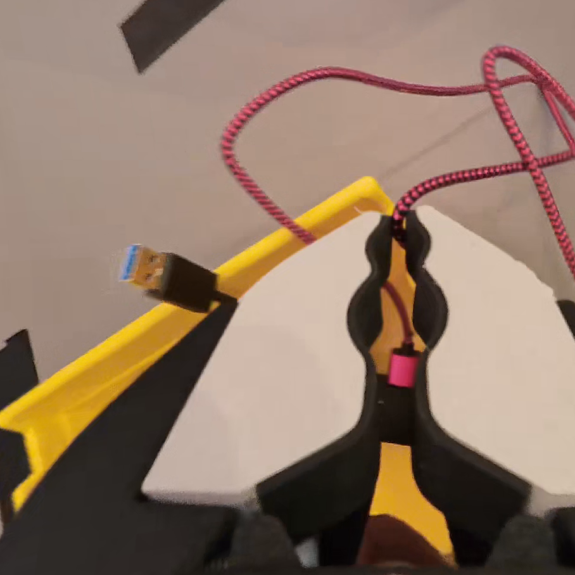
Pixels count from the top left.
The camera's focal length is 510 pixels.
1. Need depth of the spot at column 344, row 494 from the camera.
0.073 meters
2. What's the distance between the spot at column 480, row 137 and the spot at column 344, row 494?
0.217 meters
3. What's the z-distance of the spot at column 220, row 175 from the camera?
0.340 meters
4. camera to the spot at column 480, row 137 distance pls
0.240 meters
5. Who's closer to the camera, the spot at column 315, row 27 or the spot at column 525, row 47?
The spot at column 525, row 47
